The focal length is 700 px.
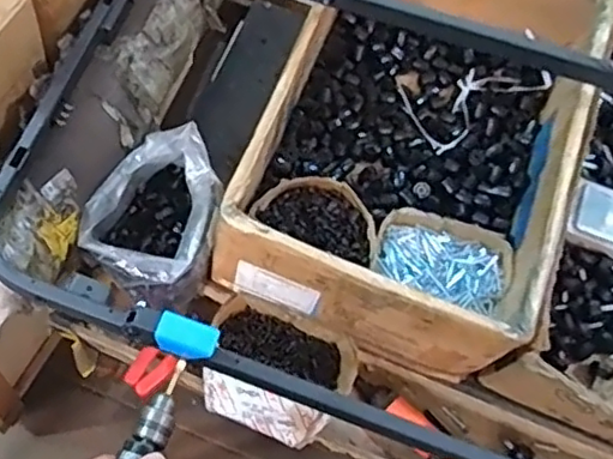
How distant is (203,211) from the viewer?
81.6 cm

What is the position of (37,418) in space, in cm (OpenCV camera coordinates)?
(-58.1, 41.2, 143.7)

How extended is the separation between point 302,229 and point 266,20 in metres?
0.412

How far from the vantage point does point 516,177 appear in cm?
100.0

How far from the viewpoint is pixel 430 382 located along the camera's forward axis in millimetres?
930

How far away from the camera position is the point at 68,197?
2.416ft

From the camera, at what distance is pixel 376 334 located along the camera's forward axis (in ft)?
2.794

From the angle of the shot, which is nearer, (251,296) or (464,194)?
(251,296)

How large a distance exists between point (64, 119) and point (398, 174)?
18.50 inches

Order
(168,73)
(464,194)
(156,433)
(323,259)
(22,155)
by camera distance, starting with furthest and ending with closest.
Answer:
(464,194) → (168,73) → (323,259) → (22,155) → (156,433)

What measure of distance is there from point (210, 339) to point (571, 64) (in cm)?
56.9

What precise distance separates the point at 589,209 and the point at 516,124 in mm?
153

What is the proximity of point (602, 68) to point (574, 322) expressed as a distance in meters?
0.307

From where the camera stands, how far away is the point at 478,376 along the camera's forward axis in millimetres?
913

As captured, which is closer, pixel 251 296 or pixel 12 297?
pixel 12 297

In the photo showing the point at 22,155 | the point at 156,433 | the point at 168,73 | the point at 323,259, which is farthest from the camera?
the point at 168,73

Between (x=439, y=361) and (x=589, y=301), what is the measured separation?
22.3cm

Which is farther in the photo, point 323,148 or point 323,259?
point 323,148

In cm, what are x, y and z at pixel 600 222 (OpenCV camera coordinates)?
(36.3, -0.7, 97.6)

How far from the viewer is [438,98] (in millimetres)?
1074

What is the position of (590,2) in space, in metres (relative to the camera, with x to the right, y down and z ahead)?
(0.362, -0.295, 1.017)

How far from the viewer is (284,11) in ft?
3.697

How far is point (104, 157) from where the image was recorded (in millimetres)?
786
